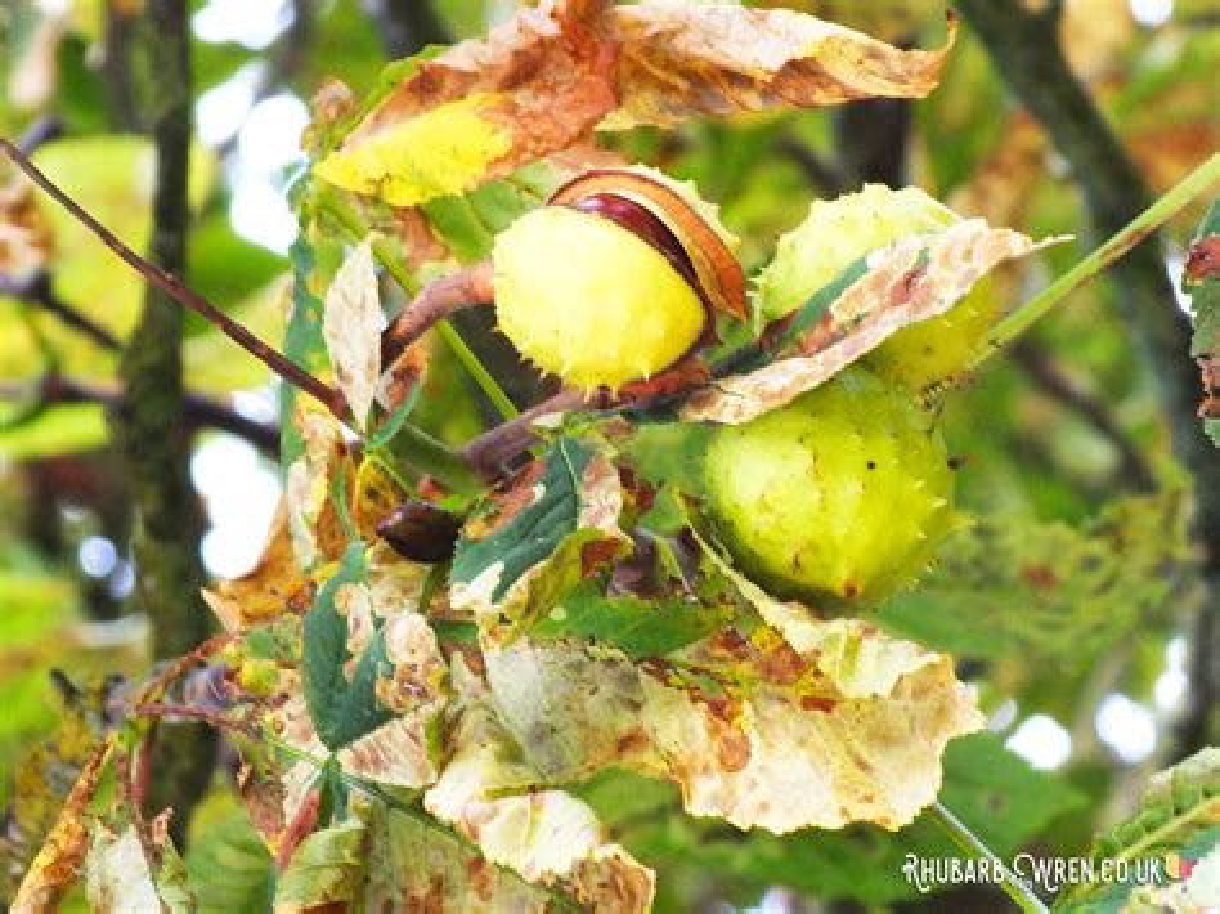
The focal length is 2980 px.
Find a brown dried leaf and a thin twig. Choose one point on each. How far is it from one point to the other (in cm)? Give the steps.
Brown dried leaf: at (739, 727), depth ≈ 62.8 cm
Thin twig: at (438, 307), depth ≈ 65.6 cm
Gap across the image ≈ 11.1 cm
Depth gap = 65.6 - 62.8 = 2.8 cm
Total distance = √(gap across the image² + depth gap²) = √(11.1² + 2.8²) = 11.4 cm
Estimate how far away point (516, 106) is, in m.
0.666
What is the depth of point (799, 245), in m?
0.634
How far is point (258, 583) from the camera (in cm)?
70.9
